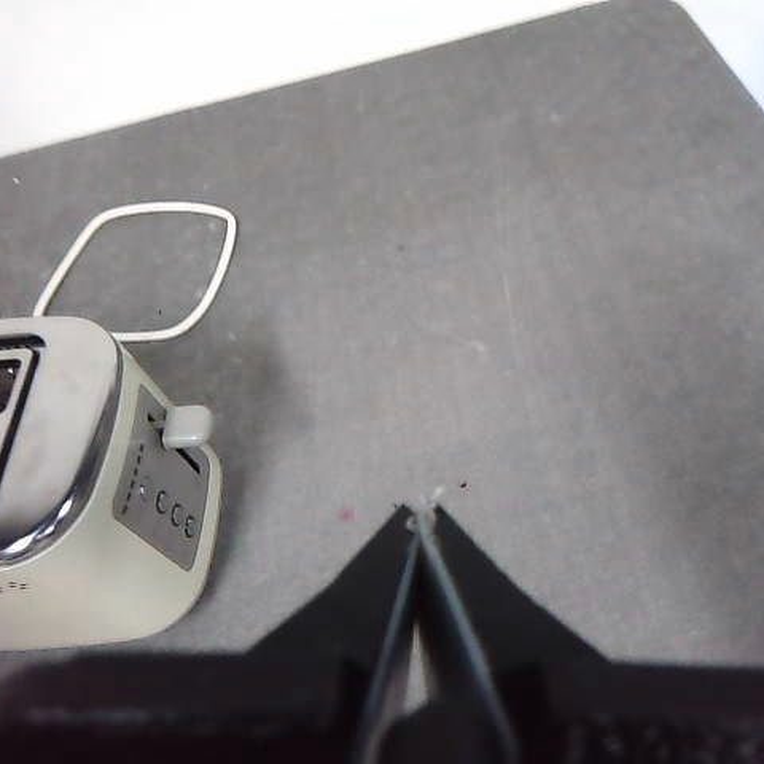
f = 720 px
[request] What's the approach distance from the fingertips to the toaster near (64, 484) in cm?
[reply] 19.4
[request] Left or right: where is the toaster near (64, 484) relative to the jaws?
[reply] left
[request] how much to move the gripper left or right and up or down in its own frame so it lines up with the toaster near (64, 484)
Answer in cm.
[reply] left by 17.9, down by 10.2
